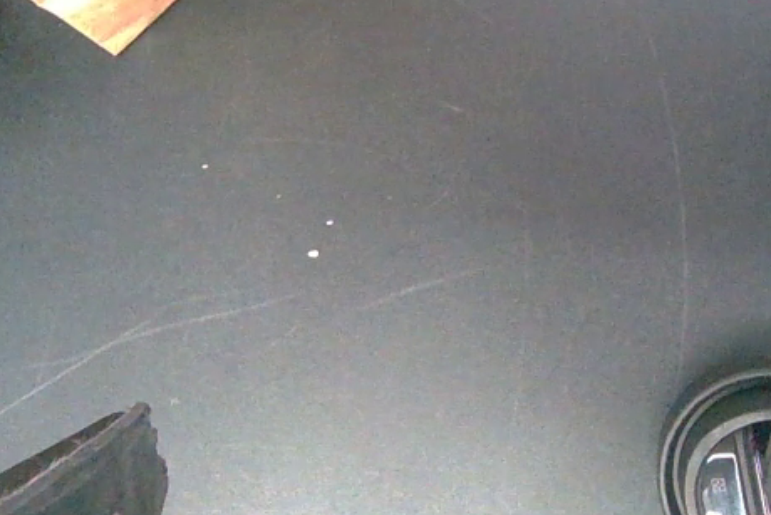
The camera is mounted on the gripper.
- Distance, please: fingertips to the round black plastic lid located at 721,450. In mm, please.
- About 177 millimetres.
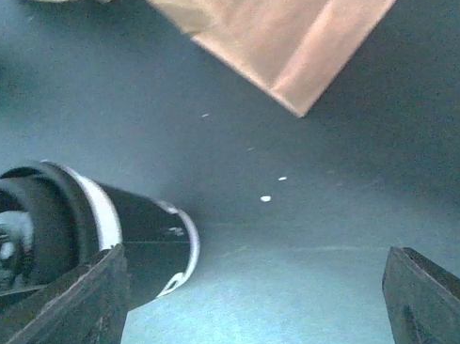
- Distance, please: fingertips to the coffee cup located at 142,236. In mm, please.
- About 112 millimetres.
